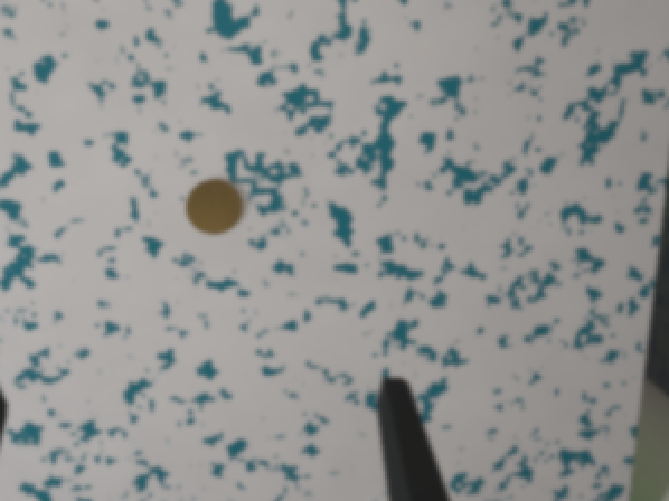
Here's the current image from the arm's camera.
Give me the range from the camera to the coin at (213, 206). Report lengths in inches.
about 11.0 in
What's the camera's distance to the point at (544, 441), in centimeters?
about 36.6 cm
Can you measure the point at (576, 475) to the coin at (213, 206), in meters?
about 0.243 m
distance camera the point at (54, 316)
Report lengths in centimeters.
about 28.3 cm
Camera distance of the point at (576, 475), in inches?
about 14.9 in
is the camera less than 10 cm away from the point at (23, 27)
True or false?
false
